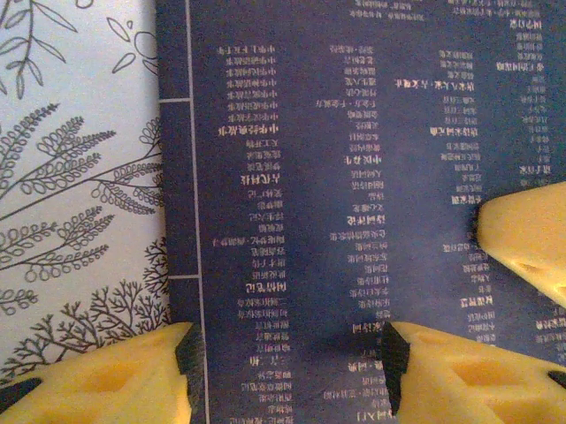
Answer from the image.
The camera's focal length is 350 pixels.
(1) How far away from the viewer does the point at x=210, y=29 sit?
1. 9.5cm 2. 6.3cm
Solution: 1
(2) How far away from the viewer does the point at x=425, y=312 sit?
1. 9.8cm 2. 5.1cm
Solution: 1
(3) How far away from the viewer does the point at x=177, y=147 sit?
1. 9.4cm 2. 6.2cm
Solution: 1
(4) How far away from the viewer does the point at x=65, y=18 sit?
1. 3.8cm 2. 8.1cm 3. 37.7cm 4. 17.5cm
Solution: 2
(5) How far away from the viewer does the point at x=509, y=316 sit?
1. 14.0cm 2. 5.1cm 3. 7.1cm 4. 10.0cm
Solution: 4
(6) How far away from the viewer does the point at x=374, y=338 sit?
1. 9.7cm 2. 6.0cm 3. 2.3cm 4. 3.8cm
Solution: 1
